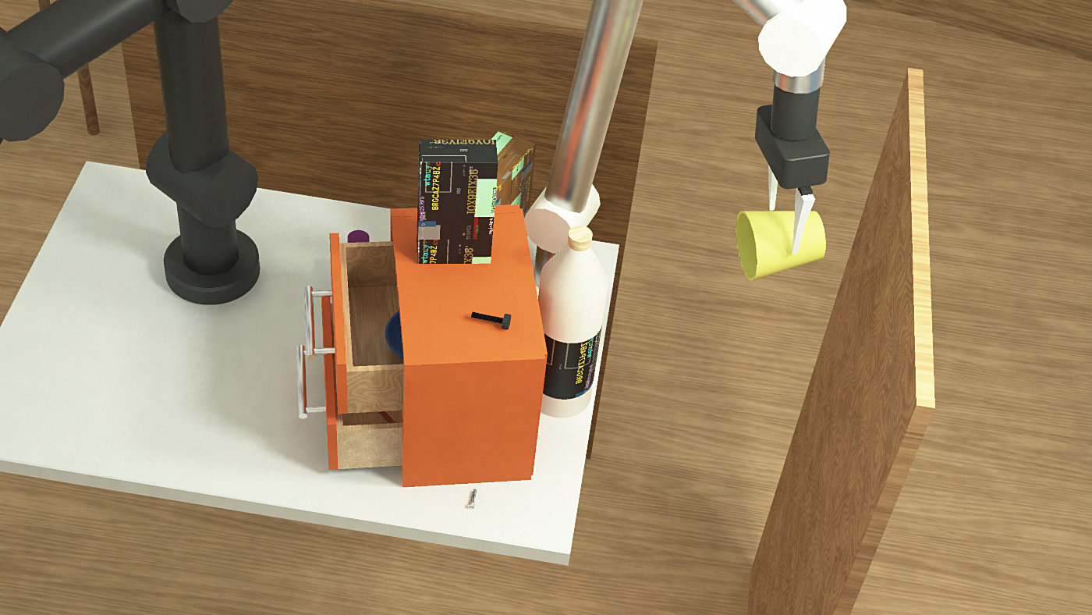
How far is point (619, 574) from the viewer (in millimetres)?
2956

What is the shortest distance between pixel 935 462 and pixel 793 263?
4.381 feet

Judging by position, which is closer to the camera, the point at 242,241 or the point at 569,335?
the point at 569,335

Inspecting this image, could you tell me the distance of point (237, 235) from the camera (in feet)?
7.51

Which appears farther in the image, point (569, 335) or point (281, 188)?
point (281, 188)

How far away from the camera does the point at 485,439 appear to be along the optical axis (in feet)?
6.55

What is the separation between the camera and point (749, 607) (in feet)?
9.50

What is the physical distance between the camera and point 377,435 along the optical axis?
2000 mm

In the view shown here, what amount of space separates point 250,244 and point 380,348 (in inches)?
14.02

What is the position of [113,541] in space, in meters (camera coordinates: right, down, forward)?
(-0.806, 0.435, 2.918)

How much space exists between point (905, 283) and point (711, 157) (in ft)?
6.41

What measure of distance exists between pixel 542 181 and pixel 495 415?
0.74 meters

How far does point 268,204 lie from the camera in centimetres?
238.8

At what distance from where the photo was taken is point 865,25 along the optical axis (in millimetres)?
4199

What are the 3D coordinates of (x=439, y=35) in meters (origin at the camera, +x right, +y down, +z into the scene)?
(-0.165, -0.421, 2.424)

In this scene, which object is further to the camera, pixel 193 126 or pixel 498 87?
pixel 498 87

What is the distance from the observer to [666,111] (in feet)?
12.76
